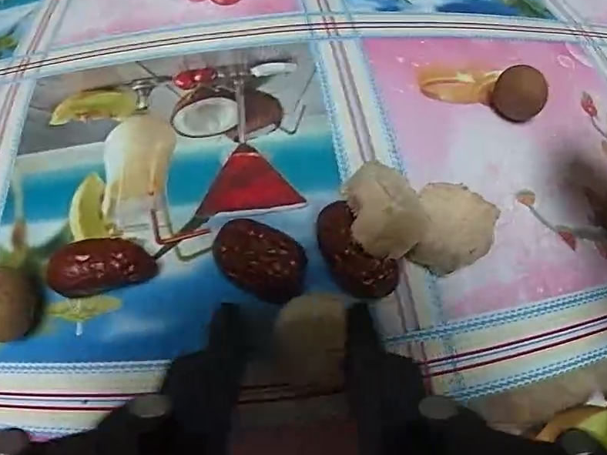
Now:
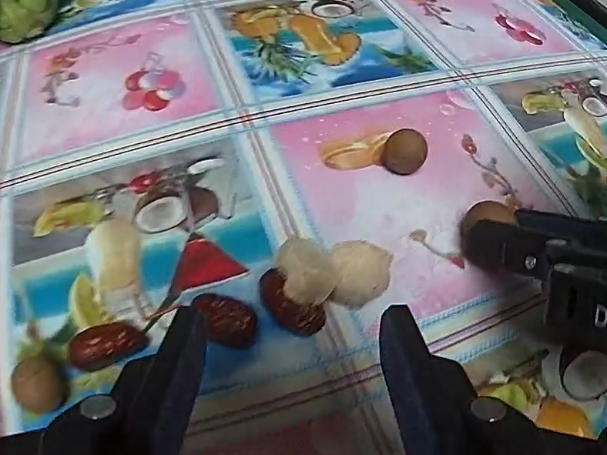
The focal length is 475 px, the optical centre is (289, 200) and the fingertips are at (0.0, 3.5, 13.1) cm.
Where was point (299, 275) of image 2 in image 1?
[378, 211]
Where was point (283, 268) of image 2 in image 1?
[355, 199]
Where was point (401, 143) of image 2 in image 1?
[518, 80]
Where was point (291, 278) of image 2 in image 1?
[365, 214]
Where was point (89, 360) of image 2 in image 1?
[73, 282]
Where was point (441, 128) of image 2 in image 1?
[559, 80]
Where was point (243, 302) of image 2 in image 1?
[292, 240]
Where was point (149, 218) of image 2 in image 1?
[191, 119]
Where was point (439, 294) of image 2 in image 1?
[543, 276]
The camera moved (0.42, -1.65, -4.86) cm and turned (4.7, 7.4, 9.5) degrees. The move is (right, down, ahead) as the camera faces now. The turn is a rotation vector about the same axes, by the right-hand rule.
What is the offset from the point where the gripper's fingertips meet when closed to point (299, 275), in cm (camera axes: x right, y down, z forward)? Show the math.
Same point in image 1: (378, 211)
Lens distortion: small
With the camera's turn undone = (378, 211) rotated by (-4.7, -7.4, -9.5) degrees = (320, 240)
Parallax in y = 240 - 275 = -35 px
Pixels from centre = 240 - 200 = 40 px
Depth = (focal length * move down - pixels from centre * move ahead) / parallax = (475 * (-1.65) - 40 * (-4.86)) / (-35) = (-783.75 - (-194.4)) / (-35) = -589.35 / (-35) = 16.8 cm
Right of the camera = (x - centre x) * depth / focal length = (299 - 289) * 16.8 / 475 = 0.4 cm
Down from the camera = (y - centre y) * depth / focal length = (275 - 200) * 16.8 / 475 = 2.7 cm
Offset = (right, down, depth) - fingertips = (0.4, 2.7, 16.8) - (0.0, 3.5, 13.1) = (0.4, -0.8, 3.7) cm
Is that point where the fingertips would close? no
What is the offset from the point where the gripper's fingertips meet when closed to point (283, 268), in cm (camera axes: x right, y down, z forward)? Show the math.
Same point in image 1: (355, 199)
Lens distortion: small
With the camera's turn undone = (355, 199) rotated by (-4.7, -7.4, -9.5) degrees = (296, 232)
Parallax in y = 232 - 268 = -36 px
Pixels from centre = 232 - 200 = 32 px
Depth = (focal length * move down - pixels from centre * move ahead) / parallax = (475 * (-1.65) - 32 * (-4.86)) / (-36) = (-783.75 - (-155.52)) / (-36) = -628.23 / (-36) = 17.5 cm
Right of the camera = (x - centre x) * depth / focal length = (283 - 289) * 17.5 / 475 = -0.2 cm
Down from the camera = (y - centre y) * depth / focal length = (268 - 200) * 17.5 / 475 = 2.5 cm
Offset = (right, down, depth) - fingertips = (-0.2, 2.5, 17.5) - (0.0, 3.5, 13.1) = (-0.2, -1.0, 4.4) cm
Is that point where the fingertips would close? no
